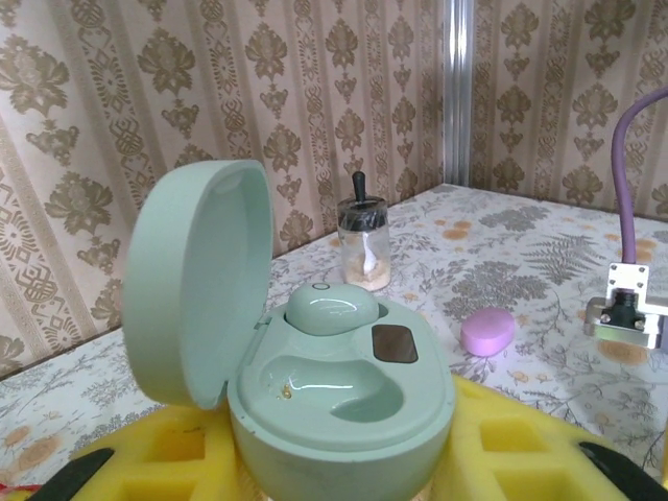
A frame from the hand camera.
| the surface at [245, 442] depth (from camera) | 0.061 m |
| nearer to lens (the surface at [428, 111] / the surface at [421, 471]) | the surface at [421, 471] |
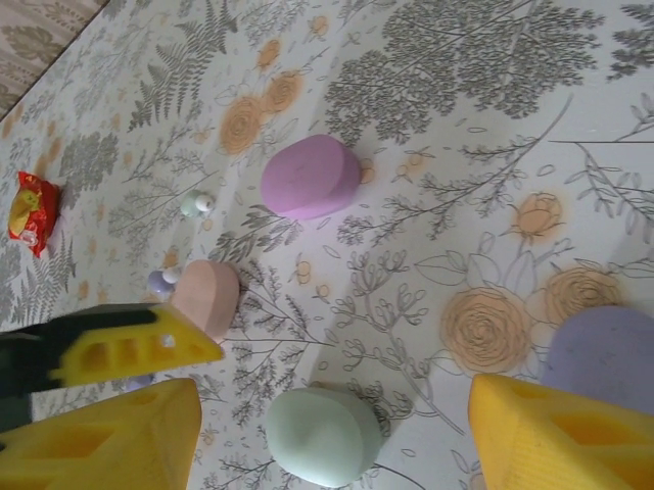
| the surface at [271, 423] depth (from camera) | 0.207 m |
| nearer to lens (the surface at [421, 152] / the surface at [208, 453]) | the surface at [421, 152] |
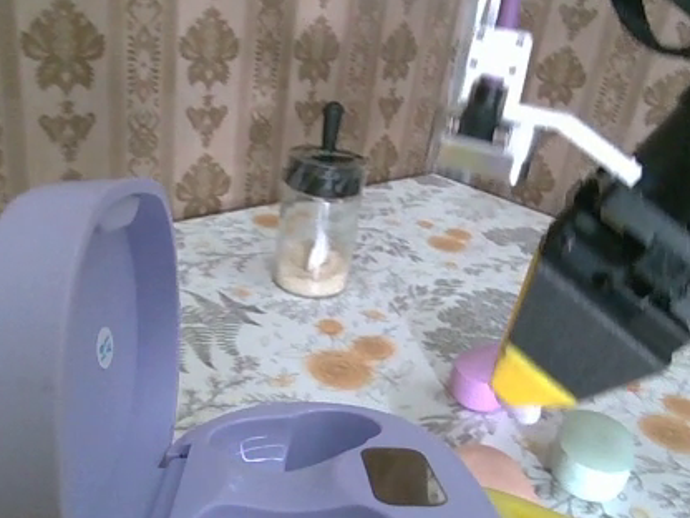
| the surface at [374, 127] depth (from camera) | 0.825 m |
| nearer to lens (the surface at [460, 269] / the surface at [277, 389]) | the surface at [277, 389] |
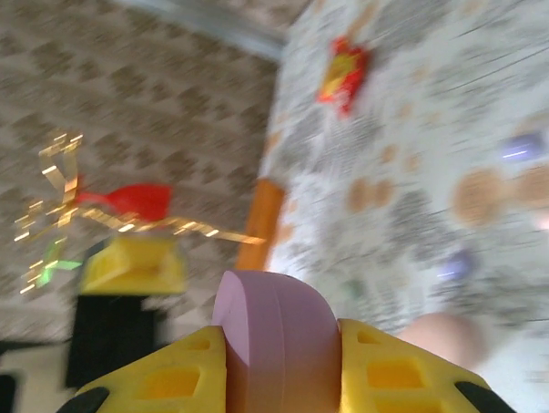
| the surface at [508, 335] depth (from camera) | 0.208 m |
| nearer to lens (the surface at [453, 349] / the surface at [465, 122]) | the surface at [453, 349] |
